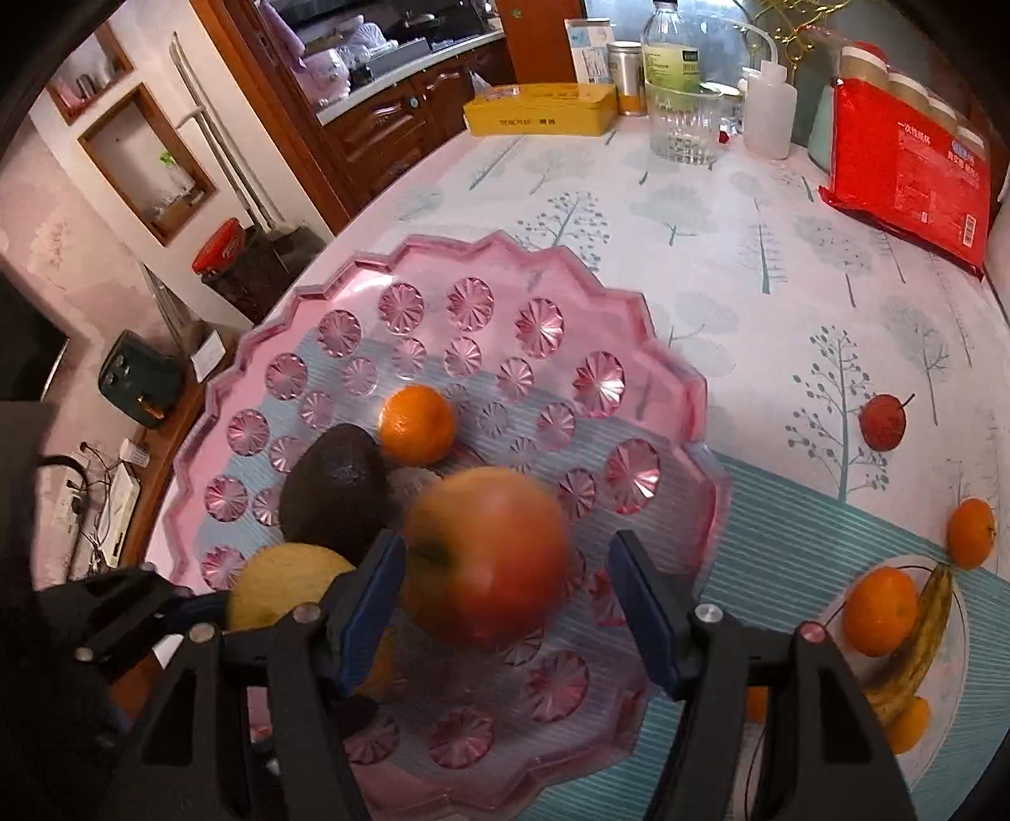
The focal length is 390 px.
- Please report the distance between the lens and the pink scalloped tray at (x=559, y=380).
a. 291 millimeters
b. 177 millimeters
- b.
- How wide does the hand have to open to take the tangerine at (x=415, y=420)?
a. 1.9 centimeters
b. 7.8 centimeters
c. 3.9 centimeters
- c.
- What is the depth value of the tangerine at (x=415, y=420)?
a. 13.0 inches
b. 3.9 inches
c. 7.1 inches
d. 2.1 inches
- c.
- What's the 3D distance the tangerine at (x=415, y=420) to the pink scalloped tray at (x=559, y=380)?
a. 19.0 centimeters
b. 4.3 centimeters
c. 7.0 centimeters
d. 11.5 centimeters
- c.
